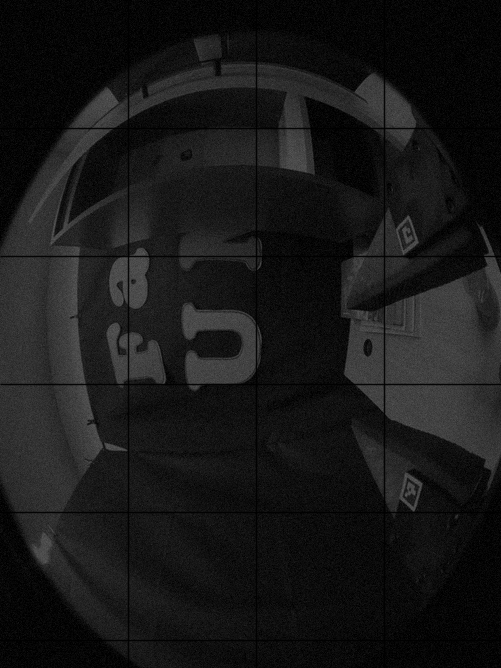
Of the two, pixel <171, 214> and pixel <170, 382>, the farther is pixel <170, 382>.
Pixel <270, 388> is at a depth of 809 millimeters.
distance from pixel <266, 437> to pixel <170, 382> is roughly 454 millimeters
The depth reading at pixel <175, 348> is 744 millimeters.
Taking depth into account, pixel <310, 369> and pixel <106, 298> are 968 millimeters apart.
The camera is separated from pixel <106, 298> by 713 millimeters.
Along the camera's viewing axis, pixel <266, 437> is 745 millimeters out.
